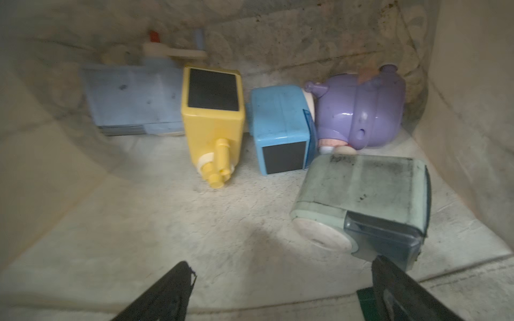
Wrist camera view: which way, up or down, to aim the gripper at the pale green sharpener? Needs to go up.
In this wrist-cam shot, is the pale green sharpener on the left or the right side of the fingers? Right!
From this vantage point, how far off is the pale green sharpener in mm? I'd say 114 mm.
